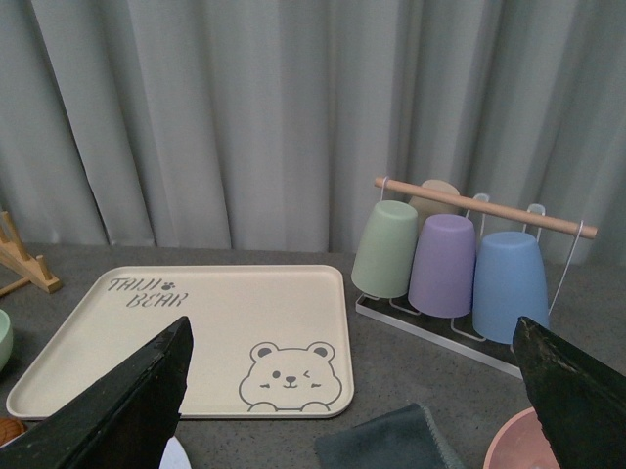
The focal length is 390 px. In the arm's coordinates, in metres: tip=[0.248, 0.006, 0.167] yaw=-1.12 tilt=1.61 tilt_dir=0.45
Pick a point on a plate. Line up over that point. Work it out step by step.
Plate: pixel (270, 357)
Spot straight below the gripper: below the image
Error right in the image ≈ -0.068 m
Error up in the image ≈ 0.275 m
Image right, in the arm's axes = (cos(yaw), sin(yaw)) = (cos(-1.12), sin(-1.12)) = (0.436, -0.900)
Image up, in the arm's axes = (-sin(yaw), cos(yaw)) = (0.900, 0.436)
Move = error right × image right + error up × image up = -0.068 × (0.436, -0.900) + 0.275 × (0.900, 0.436) = (0.218, 0.181) m
Target = tip + move = (0.248, 0.006) + (0.218, 0.181) = (0.466, 0.187) m
Distance to move = √(0.218² + 0.181²) = 0.283 m
Already lined up (within 0.02 m)? 0.283 ≥ 0.02, so no
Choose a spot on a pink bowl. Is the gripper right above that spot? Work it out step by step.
Pink bowl: pixel (518, 453)
Spot straight below the gripper: below the image
Error right in the image ≈ 0.149 m
Error up in the image ≈ 0.115 m
Image right, in the arm's axes = (cos(yaw), sin(yaw)) = (cos(-1.12), sin(-1.12)) = (0.436, -0.900)
Image up, in the arm's axes = (-sin(yaw), cos(yaw)) = (0.900, 0.436)
Move = error right × image right + error up × image up = 0.149 × (0.436, -0.900) + 0.115 × (0.900, 0.436) = (0.168, -0.084) m
Target = tip + move = (0.248, 0.006) + (0.168, -0.084) = (0.416, -0.078) m
Distance to move = √(0.168² + (-0.084)²) = 0.188 m
Lined up (within 0.02 m)? 0.188 ≥ 0.02, so no
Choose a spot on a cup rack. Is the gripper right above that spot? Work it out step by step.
Cup rack: pixel (455, 334)
Spot straight below the gripper: below the image
Error right in the image ≈ 0.163 m
Error up in the image ≈ 0.300 m
Image right, in the arm's axes = (cos(yaw), sin(yaw)) = (cos(-1.12), sin(-1.12)) = (0.436, -0.900)
Image up, in the arm's axes = (-sin(yaw), cos(yaw)) = (0.900, 0.436)
Move = error right × image right + error up × image up = 0.163 × (0.436, -0.900) + 0.300 × (0.900, 0.436) = (0.341, -0.016) m
Target = tip + move = (0.248, 0.006) + (0.341, -0.016) = (0.589, -0.010) m
Distance to move = √(0.341² + (-0.016)²) = 0.341 m
Lined up (within 0.02 m)? 0.341 ≥ 0.02, so no
